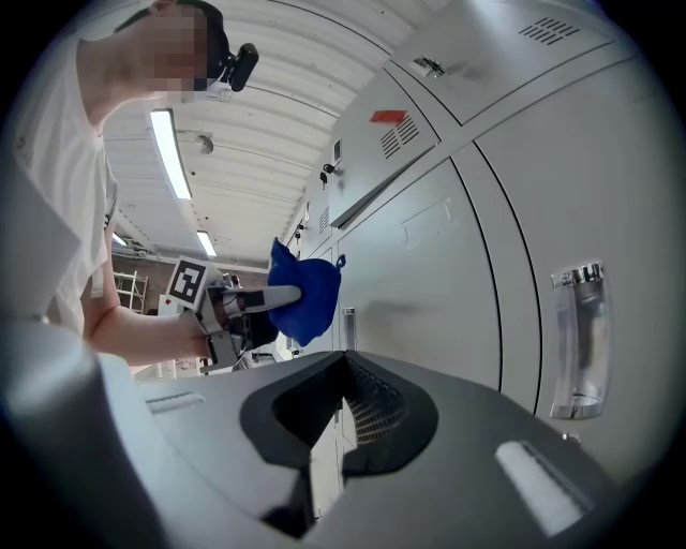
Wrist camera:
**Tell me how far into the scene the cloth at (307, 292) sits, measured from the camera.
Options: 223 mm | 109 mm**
223 mm

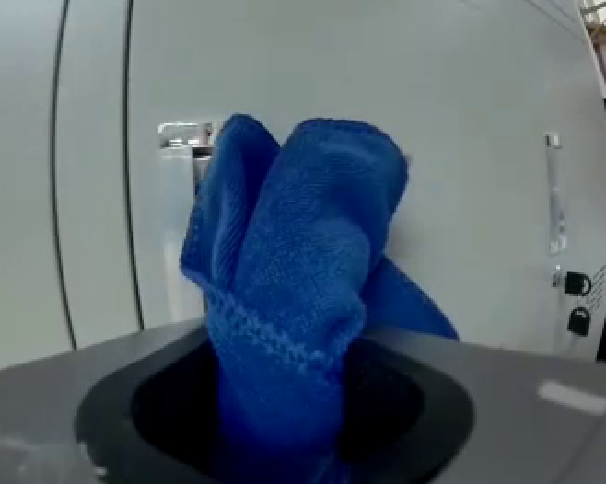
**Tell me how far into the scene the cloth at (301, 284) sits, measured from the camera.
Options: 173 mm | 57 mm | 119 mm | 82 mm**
82 mm

